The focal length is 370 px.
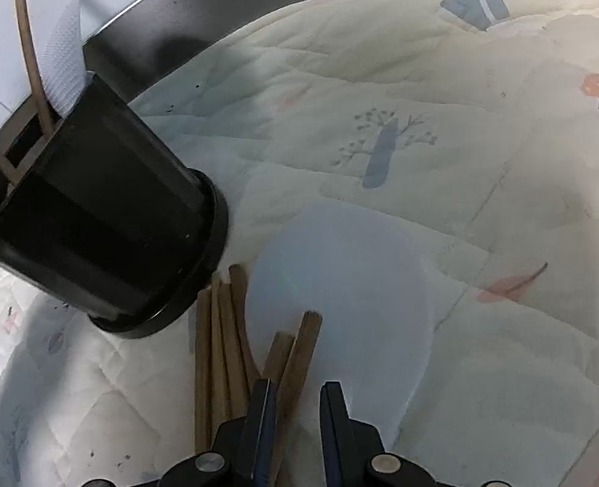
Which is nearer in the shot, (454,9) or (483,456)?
(483,456)

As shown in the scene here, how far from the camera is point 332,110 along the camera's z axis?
8.59 inches

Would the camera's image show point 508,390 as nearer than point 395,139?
Yes

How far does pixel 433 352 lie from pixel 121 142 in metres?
0.153

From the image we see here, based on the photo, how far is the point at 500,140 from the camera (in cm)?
16.0

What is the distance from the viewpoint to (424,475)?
0.067 metres

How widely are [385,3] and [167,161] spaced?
17.4cm

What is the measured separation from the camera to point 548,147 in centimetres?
14.7

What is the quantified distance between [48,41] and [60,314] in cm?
19.6

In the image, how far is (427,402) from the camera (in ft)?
0.388

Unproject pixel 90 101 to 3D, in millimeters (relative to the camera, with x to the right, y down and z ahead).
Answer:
(-85, -61, 128)

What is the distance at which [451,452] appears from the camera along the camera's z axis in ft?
0.345

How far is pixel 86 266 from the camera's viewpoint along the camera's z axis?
14.4 centimetres

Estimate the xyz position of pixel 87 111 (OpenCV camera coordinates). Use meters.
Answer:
(-0.084, -0.056, 0.126)

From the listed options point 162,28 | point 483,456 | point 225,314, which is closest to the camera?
point 483,456

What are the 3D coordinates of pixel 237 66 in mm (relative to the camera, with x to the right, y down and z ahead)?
(-43, -128, 243)

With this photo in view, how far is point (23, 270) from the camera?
5.25 inches

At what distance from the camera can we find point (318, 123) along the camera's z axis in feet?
0.711

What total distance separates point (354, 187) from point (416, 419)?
0.111 m

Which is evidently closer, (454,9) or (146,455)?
(146,455)

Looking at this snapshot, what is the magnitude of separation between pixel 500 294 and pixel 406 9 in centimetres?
19.3

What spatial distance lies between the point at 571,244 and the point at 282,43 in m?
0.213

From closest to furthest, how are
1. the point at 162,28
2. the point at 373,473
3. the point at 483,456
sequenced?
the point at 373,473 < the point at 483,456 < the point at 162,28
